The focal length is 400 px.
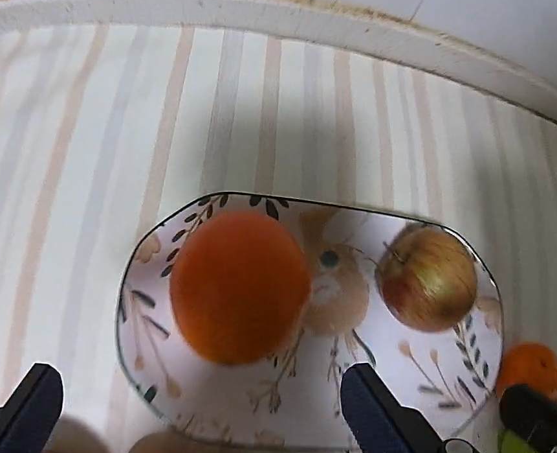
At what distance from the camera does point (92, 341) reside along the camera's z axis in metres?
0.24

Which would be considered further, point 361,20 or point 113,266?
point 361,20

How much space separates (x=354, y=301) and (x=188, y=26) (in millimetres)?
279

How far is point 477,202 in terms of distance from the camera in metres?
0.33

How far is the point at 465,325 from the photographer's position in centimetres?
28.0

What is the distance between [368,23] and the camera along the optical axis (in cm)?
32.3

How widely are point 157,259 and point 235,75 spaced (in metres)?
0.18

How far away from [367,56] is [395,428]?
354mm

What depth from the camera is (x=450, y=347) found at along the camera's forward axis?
0.903ft

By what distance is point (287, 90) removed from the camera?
327 mm

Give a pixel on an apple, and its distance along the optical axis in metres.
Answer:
(430, 278), 0.228 metres

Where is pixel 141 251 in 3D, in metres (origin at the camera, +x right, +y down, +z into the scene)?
(-0.084, 0.015, 0.234)

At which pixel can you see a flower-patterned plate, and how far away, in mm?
(424, 375), 265 mm

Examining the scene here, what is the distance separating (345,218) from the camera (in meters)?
0.27

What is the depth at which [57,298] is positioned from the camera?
241mm

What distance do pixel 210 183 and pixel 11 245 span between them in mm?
158

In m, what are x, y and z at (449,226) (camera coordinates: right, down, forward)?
(0.147, -0.002, 0.317)

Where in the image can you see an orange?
(533, 369)

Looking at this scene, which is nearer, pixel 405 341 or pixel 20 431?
pixel 20 431

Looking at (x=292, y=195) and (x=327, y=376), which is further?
(x=292, y=195)
